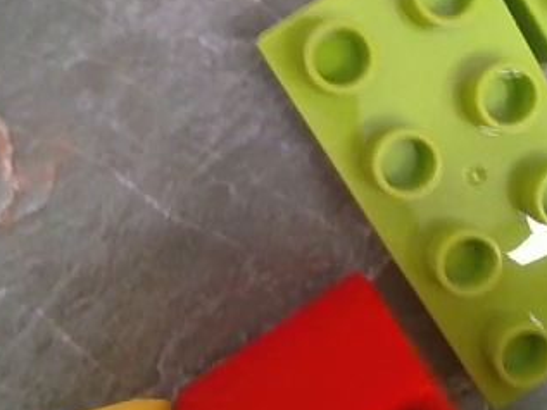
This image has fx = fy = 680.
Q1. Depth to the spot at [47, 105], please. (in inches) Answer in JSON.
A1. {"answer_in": 3.8}

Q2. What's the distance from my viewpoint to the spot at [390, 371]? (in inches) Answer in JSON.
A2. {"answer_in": 2.6}

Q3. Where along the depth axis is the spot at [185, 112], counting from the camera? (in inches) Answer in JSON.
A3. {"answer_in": 3.9}

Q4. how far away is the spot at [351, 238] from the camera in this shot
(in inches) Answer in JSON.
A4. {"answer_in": 4.0}

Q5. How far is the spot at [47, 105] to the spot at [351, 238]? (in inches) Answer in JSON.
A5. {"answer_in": 1.8}

